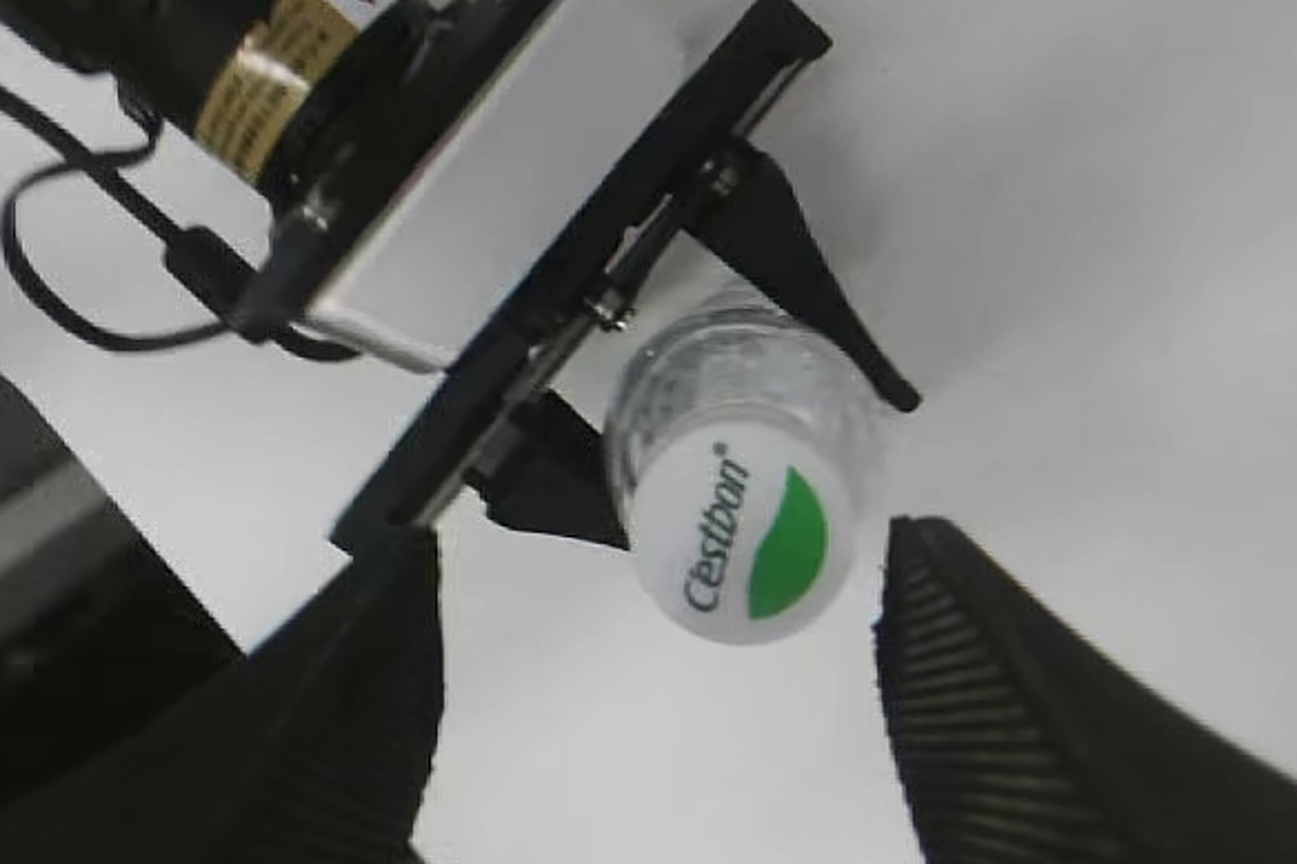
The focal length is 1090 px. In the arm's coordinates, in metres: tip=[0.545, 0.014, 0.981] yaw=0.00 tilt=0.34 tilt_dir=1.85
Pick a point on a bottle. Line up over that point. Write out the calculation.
Bottle: pixel (745, 420)
Spot straight below the gripper: (683, 543)
Offset right in the image: about 0.009 m
Offset up in the image: about 0.016 m
Image right, in the arm's axes = (cos(yaw), sin(yaw)) = (cos(0.00), sin(0.00)) = (1.000, 0.000)
Image up, in the arm's axes = (-sin(yaw), cos(yaw)) = (0.000, 1.000)
Move = offset right * image right + offset up * image up = 0.009 * (1.000, 0.000) + 0.016 * (0.000, 1.000) = (0.009, 0.016) m
Goal = tip + move = (0.545, 0.014) + (0.009, 0.016) = (0.554, 0.030) m
Distance to move = sqrt(0.009^2 + 0.016^2) = 0.018 m
Lined up to begin with (within 0.02 m)? 0.018 < 0.02, so yes
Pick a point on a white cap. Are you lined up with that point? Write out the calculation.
White cap: pixel (740, 514)
Spot straight below the gripper: (683, 543)
Offset right in the image: about 0.008 m
Offset up in the image: about 0.004 m
Image right, in the arm's axes = (cos(yaw), sin(yaw)) = (cos(0.00), sin(0.00)) = (1.000, 0.000)
Image up, in the arm's axes = (-sin(yaw), cos(yaw)) = (0.000, 1.000)
Move = offset right * image right + offset up * image up = 0.008 * (1.000, 0.000) + 0.004 * (0.000, 1.000) = (0.008, 0.004) m
Goal = tip + move = (0.545, 0.014) + (0.008, 0.004) = (0.553, 0.018) m
Distance to move = sqrt(0.008^2 + 0.004^2) = 0.009 m
Lined up (within 0.02 m)? 0.009 < 0.02, so yes
